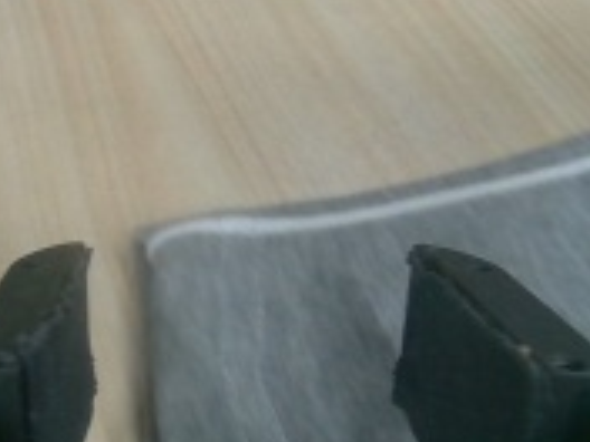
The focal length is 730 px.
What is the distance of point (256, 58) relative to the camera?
16.2cm

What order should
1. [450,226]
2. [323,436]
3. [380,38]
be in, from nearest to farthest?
[323,436] < [450,226] < [380,38]

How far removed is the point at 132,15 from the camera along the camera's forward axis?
16.8cm

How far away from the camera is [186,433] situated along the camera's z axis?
117 mm

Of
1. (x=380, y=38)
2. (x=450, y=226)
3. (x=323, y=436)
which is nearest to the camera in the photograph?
(x=323, y=436)

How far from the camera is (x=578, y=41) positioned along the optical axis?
0.554 feet

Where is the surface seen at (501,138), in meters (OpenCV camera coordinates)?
(0.040, -0.016, 0.153)

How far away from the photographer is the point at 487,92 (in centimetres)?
16.0

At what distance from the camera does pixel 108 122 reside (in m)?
0.150

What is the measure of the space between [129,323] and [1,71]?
7.0cm

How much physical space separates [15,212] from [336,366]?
6.8cm

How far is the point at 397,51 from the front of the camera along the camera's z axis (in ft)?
0.541

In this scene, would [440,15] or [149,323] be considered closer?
[149,323]

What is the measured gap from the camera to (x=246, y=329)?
0.418 ft

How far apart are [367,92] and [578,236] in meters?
0.050

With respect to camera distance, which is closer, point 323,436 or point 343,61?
point 323,436

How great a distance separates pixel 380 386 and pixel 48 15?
0.376 ft

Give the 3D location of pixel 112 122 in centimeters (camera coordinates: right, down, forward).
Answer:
(-3.8, -2.1, 15.0)

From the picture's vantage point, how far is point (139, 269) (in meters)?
0.132

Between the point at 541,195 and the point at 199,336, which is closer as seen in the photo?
the point at 199,336

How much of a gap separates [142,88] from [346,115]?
0.044 m

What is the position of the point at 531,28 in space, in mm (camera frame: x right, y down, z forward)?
(50, -42, 170)
